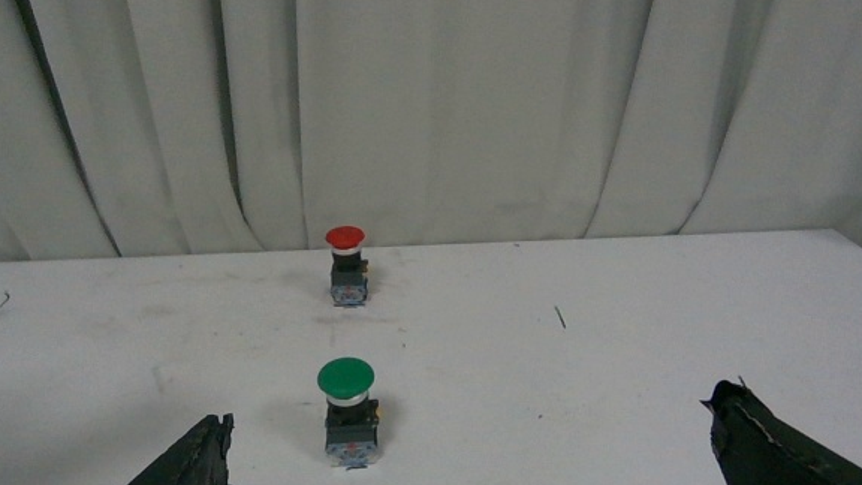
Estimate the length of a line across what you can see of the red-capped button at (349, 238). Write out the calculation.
Actual size ≈ 3.7 cm
Opposite edges: (326, 238), (364, 238)
Apparent size = 364 - 326 = 38 px
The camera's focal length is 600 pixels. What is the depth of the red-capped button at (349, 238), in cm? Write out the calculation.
Distance from the camera = focal length · actual size / apparent size = 600 · 3.7 / 38 = 58.4 cm
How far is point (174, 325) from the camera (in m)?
0.59
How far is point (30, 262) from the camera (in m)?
0.71
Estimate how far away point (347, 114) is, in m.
0.60
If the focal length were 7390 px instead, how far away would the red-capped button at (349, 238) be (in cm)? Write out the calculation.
Distance from the camera = focal length · actual size / apparent size = 7390 · 3.7 / 38 = 719.6 cm
